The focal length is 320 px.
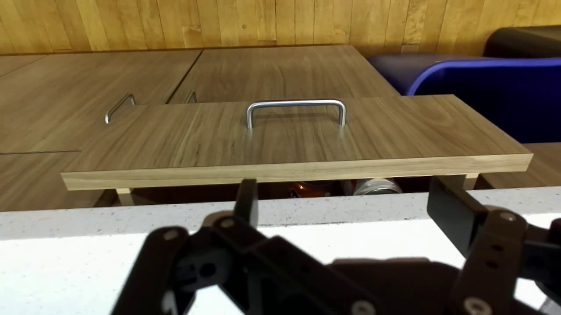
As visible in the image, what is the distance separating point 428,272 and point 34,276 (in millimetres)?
332

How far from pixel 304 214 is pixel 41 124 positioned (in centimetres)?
48.6

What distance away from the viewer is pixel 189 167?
0.941 feet

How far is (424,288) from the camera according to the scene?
84 millimetres

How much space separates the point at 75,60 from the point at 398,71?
2.707ft

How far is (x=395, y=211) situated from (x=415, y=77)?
0.398 m

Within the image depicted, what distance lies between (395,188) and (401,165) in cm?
3.3

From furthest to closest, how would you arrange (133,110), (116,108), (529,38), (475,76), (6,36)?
(6,36)
(529,38)
(475,76)
(116,108)
(133,110)

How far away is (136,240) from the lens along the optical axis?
0.877 ft

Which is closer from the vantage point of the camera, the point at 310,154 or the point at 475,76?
the point at 310,154

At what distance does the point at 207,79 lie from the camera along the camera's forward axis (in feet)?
2.277

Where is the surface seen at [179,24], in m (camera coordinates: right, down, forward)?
(-0.314, -0.393, 0.972)

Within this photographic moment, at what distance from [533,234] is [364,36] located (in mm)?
1002

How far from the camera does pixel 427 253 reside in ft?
0.962

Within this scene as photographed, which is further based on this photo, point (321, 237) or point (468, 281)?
point (321, 237)

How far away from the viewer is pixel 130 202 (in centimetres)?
32.4

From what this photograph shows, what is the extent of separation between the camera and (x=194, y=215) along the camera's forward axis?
0.282m

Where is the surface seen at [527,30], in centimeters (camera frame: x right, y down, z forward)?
(73.6, -37.2, 96.4)

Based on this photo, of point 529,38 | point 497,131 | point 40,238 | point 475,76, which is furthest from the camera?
point 529,38

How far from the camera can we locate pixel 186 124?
36.1 cm

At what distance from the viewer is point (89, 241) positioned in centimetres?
26.4

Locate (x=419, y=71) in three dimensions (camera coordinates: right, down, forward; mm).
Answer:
(261, -158, 616)
